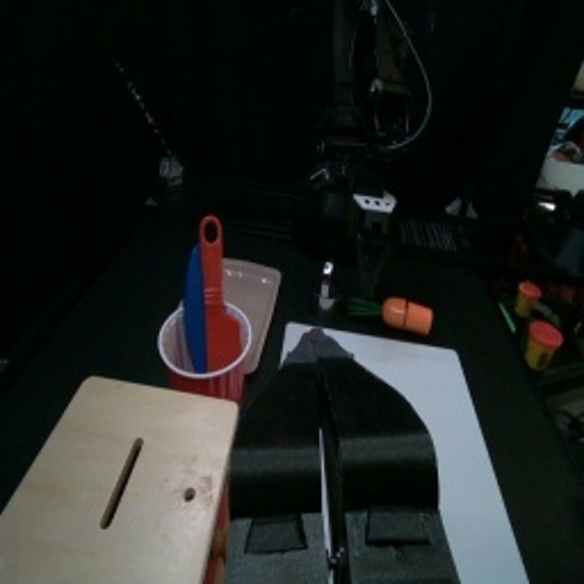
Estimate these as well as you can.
Could you estimate how far pixel (x=192, y=457) is from the camera?

Approximately 30.1 centimetres.

Which of pixel (x=484, y=489) or the box @ (x=128, y=477) is the shorter distance from the camera?

the box @ (x=128, y=477)

From the camera, how far is pixel (x=313, y=238)?

Maybe 78.5 centimetres.

